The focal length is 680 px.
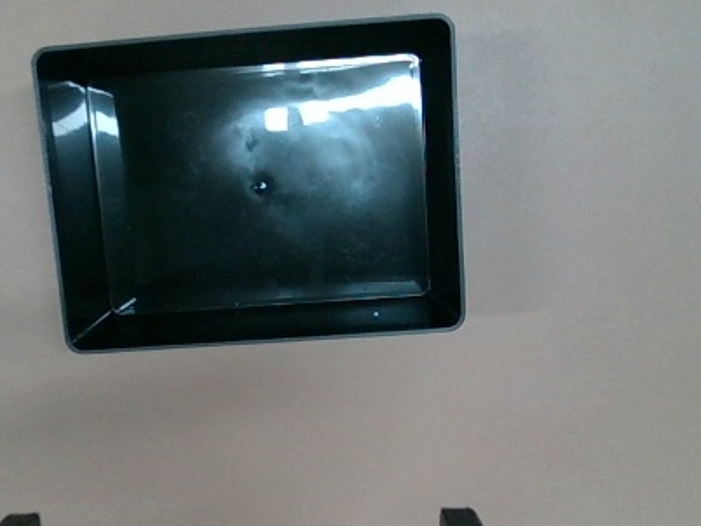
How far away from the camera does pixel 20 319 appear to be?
2.061ft

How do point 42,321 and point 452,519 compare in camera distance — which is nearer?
point 452,519

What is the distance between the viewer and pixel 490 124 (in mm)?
627

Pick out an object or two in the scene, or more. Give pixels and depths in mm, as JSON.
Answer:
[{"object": "box", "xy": [447, 171], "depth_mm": 561}]

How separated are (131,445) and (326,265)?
26.4 centimetres

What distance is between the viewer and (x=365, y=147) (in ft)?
2.053

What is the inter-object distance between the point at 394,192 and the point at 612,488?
0.361 metres

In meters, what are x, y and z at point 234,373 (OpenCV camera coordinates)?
(-0.113, 0.108, 0.646)

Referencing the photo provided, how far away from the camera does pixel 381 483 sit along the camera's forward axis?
66.7 centimetres

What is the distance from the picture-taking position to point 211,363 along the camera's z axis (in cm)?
64.4

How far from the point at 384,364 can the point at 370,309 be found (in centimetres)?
6.8

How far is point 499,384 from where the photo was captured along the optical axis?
0.659m

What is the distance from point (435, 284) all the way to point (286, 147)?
18.5 cm

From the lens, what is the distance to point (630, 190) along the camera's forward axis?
2.100 feet

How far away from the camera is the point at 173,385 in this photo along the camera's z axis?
645 millimetres

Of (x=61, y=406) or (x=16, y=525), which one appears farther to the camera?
(x=61, y=406)

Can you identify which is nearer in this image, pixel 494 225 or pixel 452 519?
pixel 452 519

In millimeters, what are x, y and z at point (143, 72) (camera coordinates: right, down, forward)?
(-189, -175, 604)
